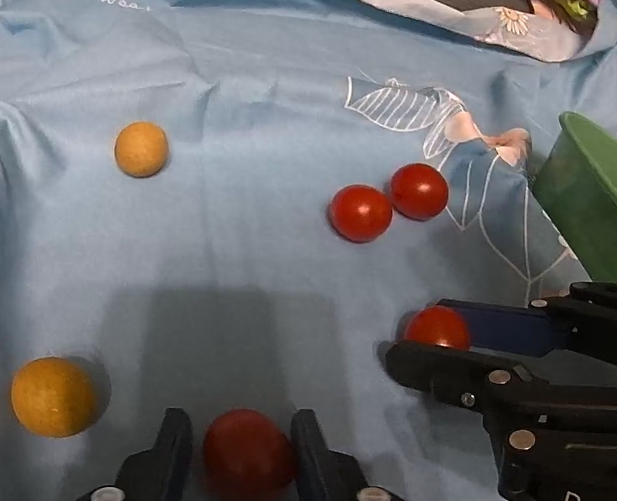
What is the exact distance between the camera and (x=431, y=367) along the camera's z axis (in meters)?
0.13

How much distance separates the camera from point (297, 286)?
165 mm

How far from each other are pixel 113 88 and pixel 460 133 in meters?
0.21

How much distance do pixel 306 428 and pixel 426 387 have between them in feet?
0.18

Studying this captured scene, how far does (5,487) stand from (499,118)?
1.441 ft

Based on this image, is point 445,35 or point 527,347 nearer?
point 527,347

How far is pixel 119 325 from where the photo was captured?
0.13 m

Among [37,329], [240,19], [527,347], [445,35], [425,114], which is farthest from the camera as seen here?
[445,35]

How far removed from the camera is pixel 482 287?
199 mm

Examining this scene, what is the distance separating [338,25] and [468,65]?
0.589 ft

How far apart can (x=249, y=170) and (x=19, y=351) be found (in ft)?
0.46

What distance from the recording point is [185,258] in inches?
6.26

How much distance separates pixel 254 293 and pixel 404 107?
0.17 m

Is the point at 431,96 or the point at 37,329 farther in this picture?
the point at 431,96

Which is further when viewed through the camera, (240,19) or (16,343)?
(240,19)

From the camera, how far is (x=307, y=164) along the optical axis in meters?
0.22

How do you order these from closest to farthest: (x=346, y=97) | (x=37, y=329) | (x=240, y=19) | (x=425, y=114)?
(x=37, y=329) → (x=346, y=97) → (x=425, y=114) → (x=240, y=19)

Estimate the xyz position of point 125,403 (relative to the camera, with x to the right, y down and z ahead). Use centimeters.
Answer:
(-5.8, 4.8, 11.3)

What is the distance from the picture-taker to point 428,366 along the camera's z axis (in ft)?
0.44

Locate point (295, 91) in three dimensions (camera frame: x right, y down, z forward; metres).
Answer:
(-0.005, -0.092, 0.222)

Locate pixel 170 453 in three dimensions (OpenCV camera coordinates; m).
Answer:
(-0.033, 0.049, 0.085)

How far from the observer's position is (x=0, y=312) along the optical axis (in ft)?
0.35

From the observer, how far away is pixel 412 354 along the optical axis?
5.39 inches
